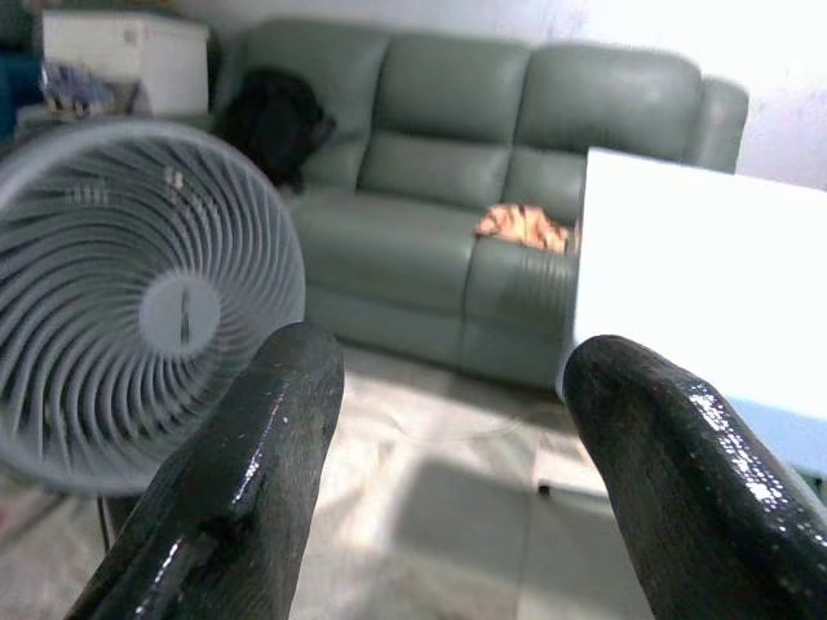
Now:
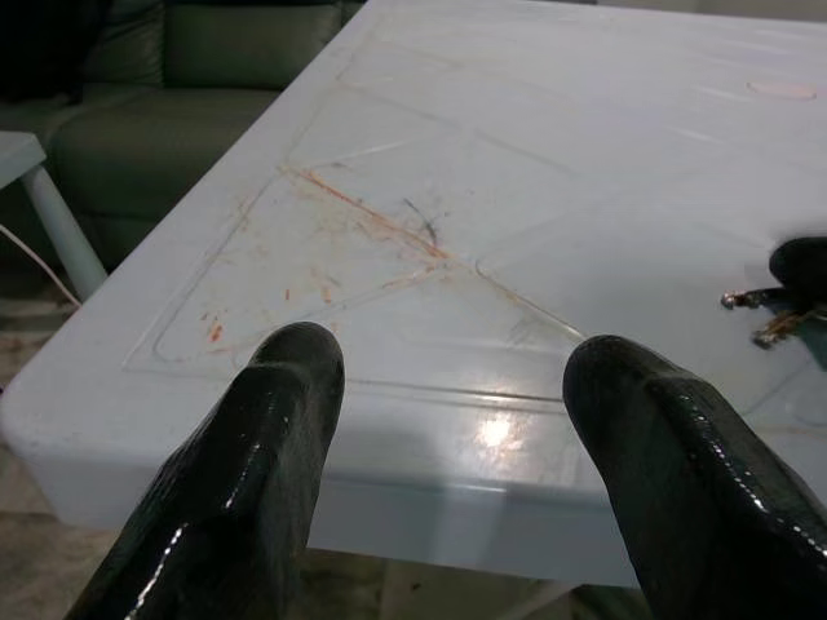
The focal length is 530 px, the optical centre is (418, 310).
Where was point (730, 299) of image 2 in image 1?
out of view
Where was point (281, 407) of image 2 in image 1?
on the gripper
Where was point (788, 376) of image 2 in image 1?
out of view
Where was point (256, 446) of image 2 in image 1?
on the gripper
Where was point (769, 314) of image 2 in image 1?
out of view
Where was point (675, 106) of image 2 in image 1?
out of view
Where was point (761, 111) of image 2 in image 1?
out of view
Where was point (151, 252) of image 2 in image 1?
[592, 295]
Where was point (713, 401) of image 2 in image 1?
on the gripper
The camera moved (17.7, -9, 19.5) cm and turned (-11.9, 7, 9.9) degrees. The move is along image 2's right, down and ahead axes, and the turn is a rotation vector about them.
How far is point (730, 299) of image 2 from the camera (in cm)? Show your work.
Match in image 1: out of view, so can't triangulate
Depth by eye ≈ 19.7 cm
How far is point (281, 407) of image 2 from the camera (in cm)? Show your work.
Match in image 1: it moves with the camera, so can't triangulate
Depth by eye ≈ 7.1 cm
